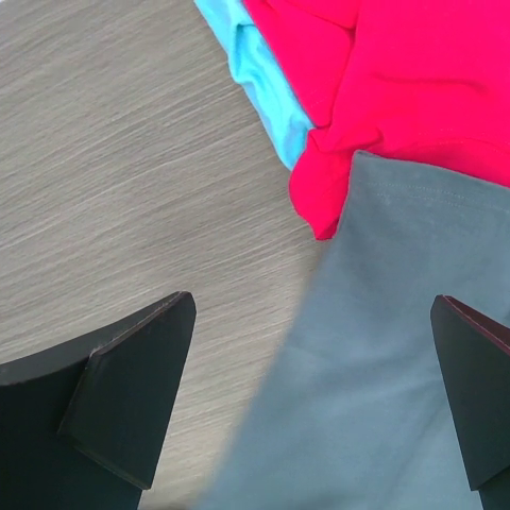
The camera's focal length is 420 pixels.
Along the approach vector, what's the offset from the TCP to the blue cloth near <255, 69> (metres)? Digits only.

0.169

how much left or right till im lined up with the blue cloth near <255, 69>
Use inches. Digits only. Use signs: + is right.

-1.4

